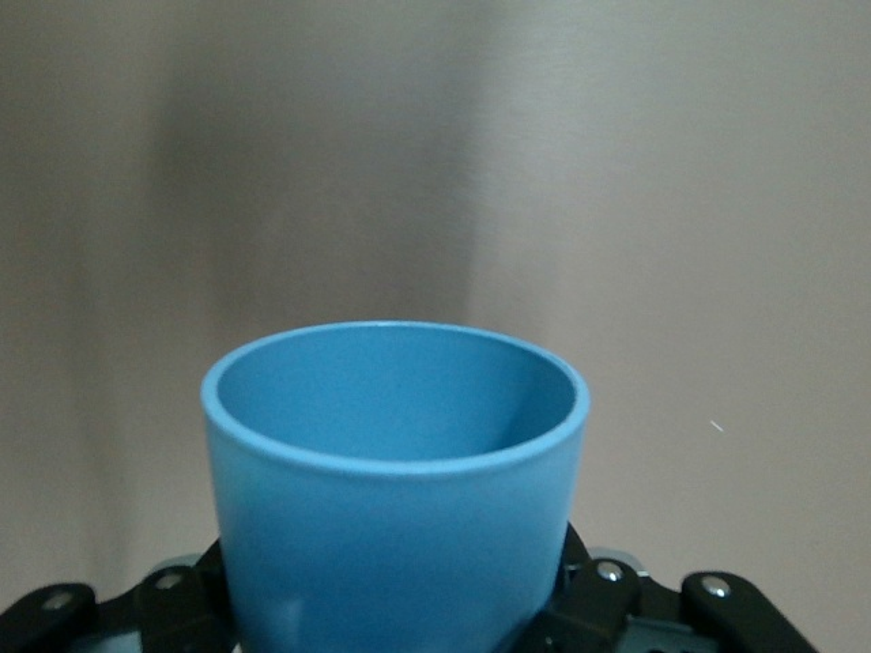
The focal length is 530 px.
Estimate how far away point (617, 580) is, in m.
0.107
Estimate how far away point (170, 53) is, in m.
0.204
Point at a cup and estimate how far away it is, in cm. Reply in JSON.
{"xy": [400, 509], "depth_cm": 8.5}
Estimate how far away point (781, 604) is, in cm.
22.8
